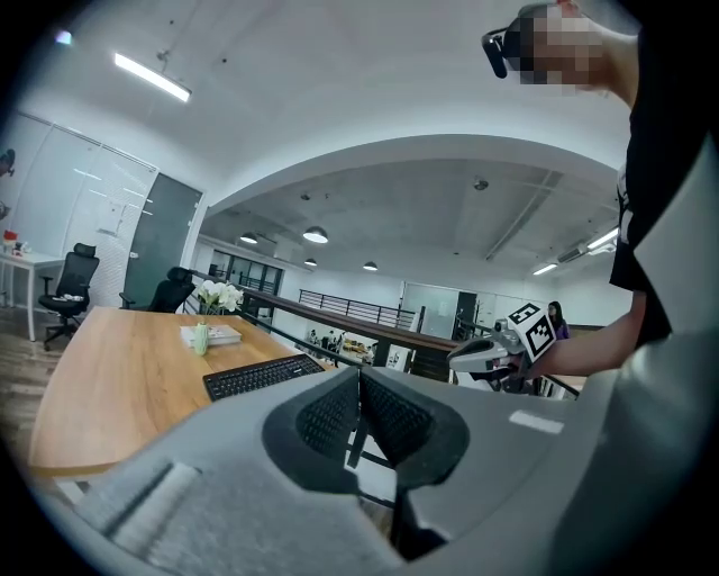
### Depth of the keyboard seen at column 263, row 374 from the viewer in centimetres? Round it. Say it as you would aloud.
fifty centimetres

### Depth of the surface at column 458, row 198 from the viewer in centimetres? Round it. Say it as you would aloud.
two hundred ninety-nine centimetres

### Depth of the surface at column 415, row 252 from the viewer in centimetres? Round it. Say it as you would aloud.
six hundred sixty-two centimetres

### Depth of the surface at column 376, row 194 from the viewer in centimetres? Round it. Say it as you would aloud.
three hundred fifty-six centimetres

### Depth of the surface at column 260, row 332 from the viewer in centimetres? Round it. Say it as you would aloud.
one hundred centimetres

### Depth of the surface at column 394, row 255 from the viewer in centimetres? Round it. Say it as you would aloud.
six hundred eighty-nine centimetres

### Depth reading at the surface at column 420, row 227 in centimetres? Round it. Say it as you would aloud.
four hundred sixty-seven centimetres

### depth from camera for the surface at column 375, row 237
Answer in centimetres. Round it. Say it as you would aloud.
five hundred ninety-seven centimetres

